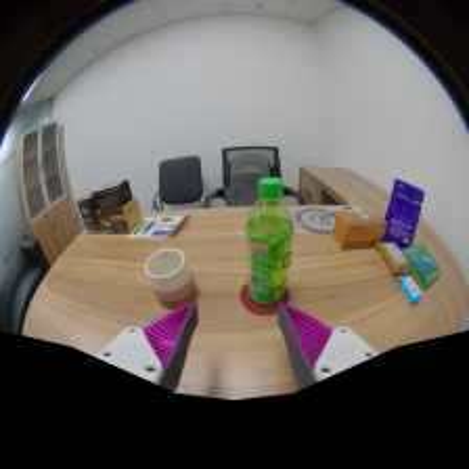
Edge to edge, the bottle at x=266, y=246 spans 5.5 cm.
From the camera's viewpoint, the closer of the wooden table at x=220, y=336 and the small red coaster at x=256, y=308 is the wooden table.
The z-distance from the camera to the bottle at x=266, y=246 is 22.8 cm.
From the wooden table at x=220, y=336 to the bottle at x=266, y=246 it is 15.5 cm.
